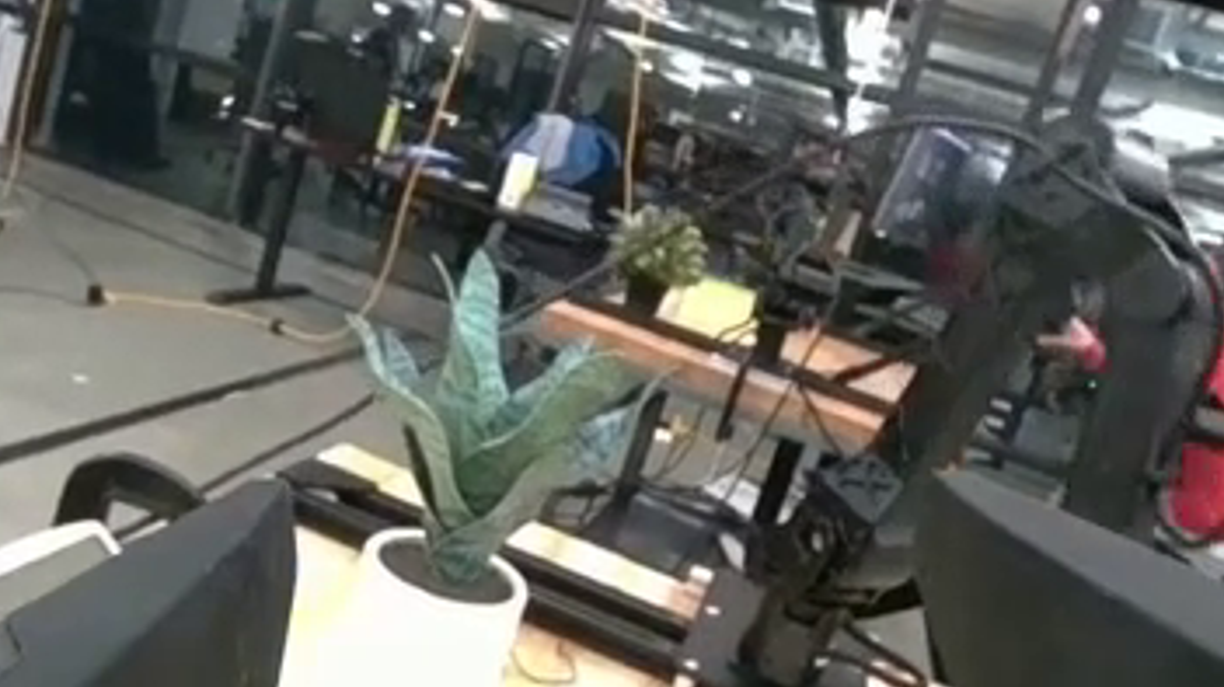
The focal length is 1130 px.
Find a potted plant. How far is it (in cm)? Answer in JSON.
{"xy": [660, 249], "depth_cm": 252.5}
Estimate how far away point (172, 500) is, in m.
0.728
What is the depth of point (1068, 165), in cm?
61.0
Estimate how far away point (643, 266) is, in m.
2.541
